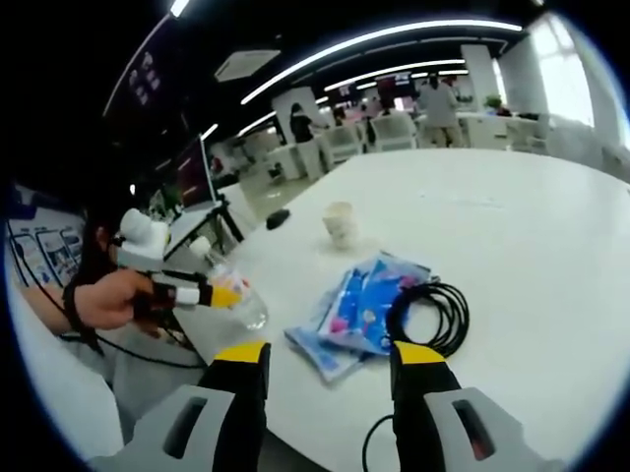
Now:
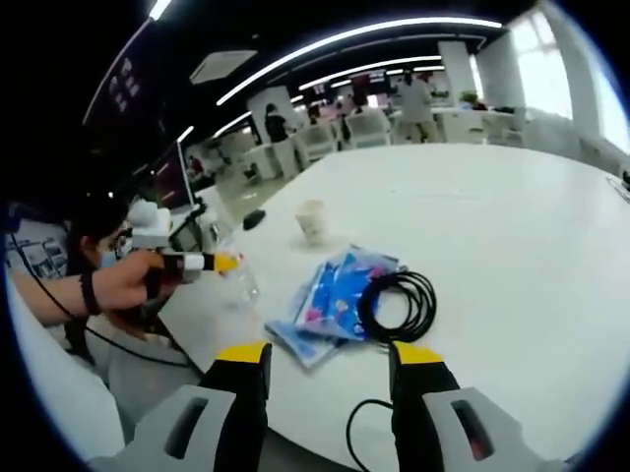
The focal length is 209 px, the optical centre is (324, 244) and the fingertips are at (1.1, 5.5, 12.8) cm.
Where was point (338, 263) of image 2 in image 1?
[367, 270]
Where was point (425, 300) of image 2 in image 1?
[457, 315]
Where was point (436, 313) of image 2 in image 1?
[468, 329]
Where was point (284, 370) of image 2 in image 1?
[303, 381]
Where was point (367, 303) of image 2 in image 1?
[396, 315]
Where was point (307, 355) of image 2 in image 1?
[329, 367]
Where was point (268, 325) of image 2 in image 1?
[288, 333]
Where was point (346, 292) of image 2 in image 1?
[375, 302]
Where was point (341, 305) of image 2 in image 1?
[368, 316]
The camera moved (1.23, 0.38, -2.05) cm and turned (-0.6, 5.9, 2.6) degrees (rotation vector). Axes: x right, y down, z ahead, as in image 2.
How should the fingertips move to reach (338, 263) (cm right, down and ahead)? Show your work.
Same point in image 1: (367, 270)
Lens distortion: small
With the camera's turn undone = (367, 270) rotated by (0.6, -5.9, -2.6) degrees = (346, 266)
Shift in x = 346 - 338 = 8 px, too small to triangulate
Depth ~ 34.6 cm
Right of the camera = (x - centre x) * depth / focal length = (338 - 324) * 34.6 / 209 = 2.3 cm
Down from the camera = (y - centre y) * depth / focal length = (263 - 244) * 34.6 / 209 = 3.1 cm
Offset = (right, down, depth) - fingertips = (2.3, 3.1, 34.6) - (1.1, 5.5, 12.8) = (1.2, -2.4, 21.8) cm
Between the fingers? no
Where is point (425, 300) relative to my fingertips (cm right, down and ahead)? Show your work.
Same point in image 1: (457, 315)
Lens distortion: too large to triangulate
Depth ~ 26.6 cm
Right of the camera ~ 14.4 cm
Down from the camera ~ 8.0 cm
Offset = (right, down, depth) - fingertips = (14.4, 8.0, 26.6) - (1.1, 5.5, 12.8) = (13.3, 2.5, 13.8) cm
Between the fingers? no
